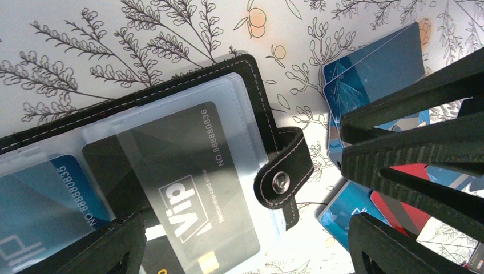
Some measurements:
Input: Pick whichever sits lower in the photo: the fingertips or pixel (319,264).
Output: In the photo, pixel (319,264) appears lower than the fingertips.
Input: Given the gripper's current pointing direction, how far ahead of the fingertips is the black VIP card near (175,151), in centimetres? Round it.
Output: Looks like 2 cm.
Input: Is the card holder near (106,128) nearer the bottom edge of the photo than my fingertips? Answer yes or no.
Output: No.
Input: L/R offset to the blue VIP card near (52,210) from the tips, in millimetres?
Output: 74 mm left, more or less.
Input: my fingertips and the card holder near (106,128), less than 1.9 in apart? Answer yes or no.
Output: no
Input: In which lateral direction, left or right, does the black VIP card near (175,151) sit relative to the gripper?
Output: Pretty sure it's left.
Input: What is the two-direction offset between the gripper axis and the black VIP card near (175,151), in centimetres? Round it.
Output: Move 3 cm left and 2 cm up.
